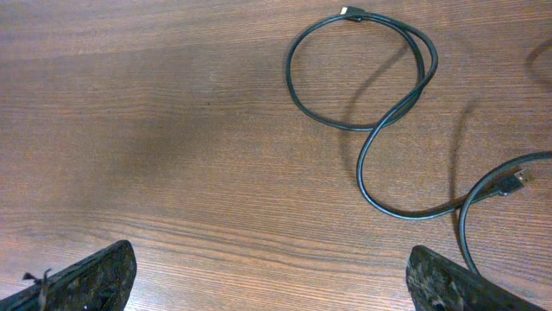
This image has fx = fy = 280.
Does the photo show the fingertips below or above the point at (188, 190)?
Below
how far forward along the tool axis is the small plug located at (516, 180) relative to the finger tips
6.1 inches
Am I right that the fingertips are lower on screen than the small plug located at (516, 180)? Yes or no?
Yes
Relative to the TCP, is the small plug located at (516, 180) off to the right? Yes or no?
Yes
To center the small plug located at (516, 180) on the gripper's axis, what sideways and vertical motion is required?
Right: 8.9 inches, then down: 2.3 inches
